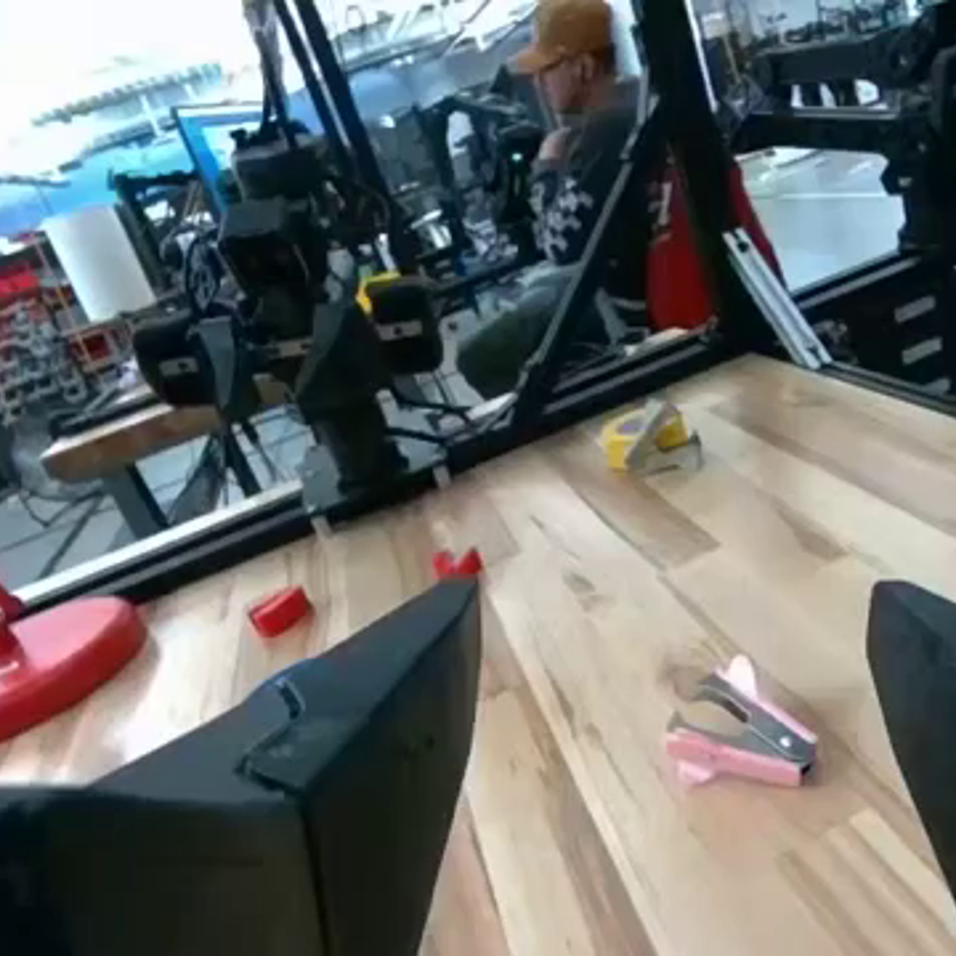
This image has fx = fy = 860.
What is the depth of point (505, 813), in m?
0.352
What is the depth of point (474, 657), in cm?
9.9
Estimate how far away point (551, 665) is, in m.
0.442
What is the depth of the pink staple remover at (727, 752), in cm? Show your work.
Physical size ≈ 4.3 cm
Opposite edges: (692, 784), (776, 710)
Size in pixels = √((776 − 692)² + (784 − 710)²) = 112 px
Depth = focal length × physical size / size in pixels = 860 × 4.3 / 112 = 33.0 cm
